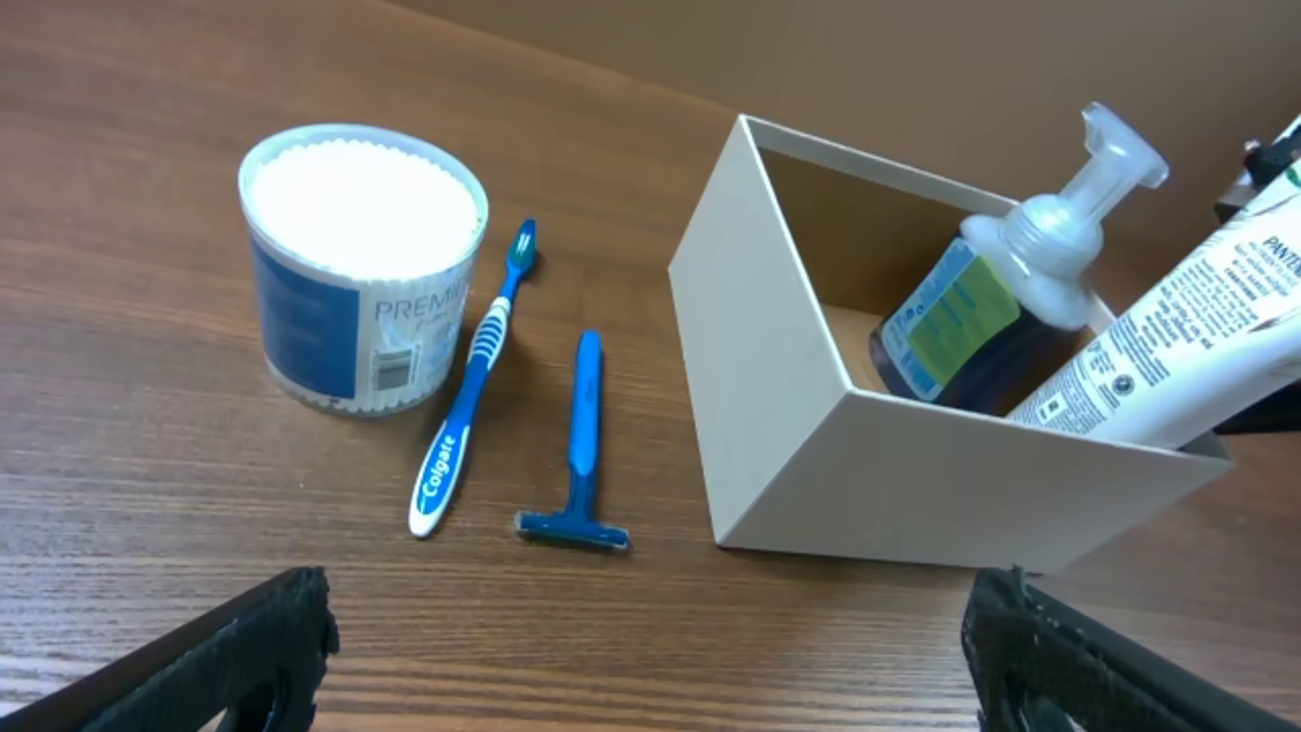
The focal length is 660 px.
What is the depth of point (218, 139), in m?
0.340
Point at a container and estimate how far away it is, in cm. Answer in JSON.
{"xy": [763, 348], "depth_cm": 25.8}
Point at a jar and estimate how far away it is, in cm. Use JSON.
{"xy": [364, 275], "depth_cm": 20.3}
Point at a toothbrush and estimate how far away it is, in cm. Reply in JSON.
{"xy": [472, 377], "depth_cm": 27.5}
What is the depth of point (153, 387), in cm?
23.7
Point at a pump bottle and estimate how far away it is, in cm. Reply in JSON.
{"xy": [976, 306], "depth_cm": 33.3}
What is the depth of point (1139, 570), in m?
0.357
